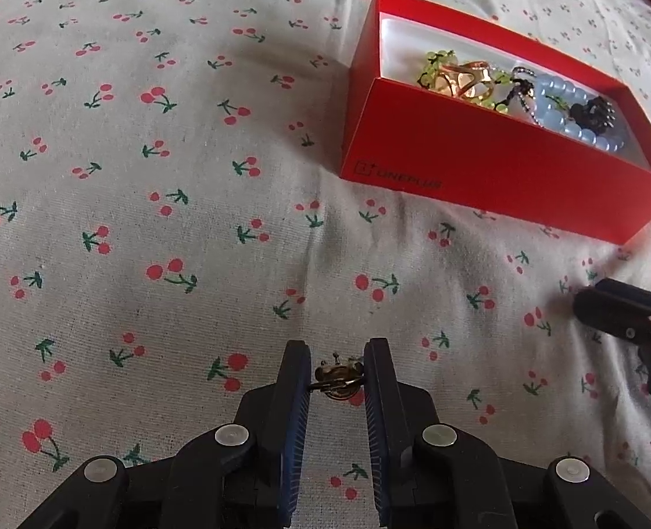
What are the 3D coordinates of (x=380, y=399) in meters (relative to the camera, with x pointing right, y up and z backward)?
(0.012, -0.030, -0.092)

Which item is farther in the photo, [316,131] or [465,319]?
[316,131]

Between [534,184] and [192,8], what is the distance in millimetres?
224

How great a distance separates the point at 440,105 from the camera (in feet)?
0.507

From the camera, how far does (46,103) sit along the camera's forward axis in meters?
0.166

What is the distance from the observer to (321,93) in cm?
21.4

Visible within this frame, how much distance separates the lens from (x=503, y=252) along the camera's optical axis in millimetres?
190

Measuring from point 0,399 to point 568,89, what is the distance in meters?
0.312

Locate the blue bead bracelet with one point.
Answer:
(575, 118)

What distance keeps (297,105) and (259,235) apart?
0.078 m

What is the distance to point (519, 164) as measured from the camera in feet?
0.573

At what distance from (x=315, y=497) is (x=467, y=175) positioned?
14.6cm

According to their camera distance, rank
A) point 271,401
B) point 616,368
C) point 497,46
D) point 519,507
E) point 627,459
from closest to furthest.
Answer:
point 519,507, point 271,401, point 627,459, point 616,368, point 497,46

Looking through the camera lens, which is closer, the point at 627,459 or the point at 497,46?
the point at 627,459

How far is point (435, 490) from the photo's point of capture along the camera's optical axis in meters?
0.069

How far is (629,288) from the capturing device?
171 mm

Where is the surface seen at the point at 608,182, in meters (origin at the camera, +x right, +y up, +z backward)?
(0.139, 0.038, -0.175)

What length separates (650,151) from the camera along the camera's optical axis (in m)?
0.195
